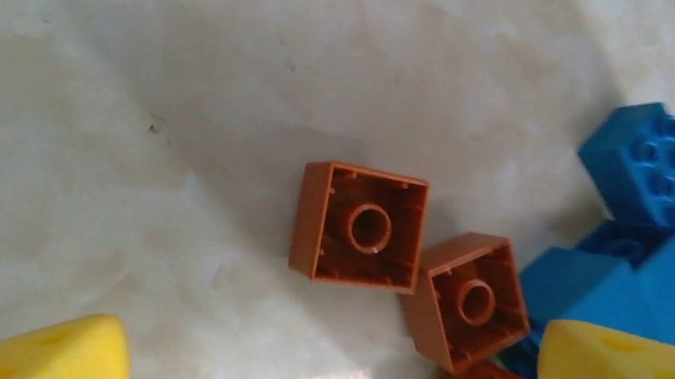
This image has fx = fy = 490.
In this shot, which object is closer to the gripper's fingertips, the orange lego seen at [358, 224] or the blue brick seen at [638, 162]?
orange lego
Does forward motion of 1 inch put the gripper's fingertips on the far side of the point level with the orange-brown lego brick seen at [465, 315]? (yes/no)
no
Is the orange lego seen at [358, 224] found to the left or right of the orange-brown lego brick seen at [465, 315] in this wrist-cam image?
left
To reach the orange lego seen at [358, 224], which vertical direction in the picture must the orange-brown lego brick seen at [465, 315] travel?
up
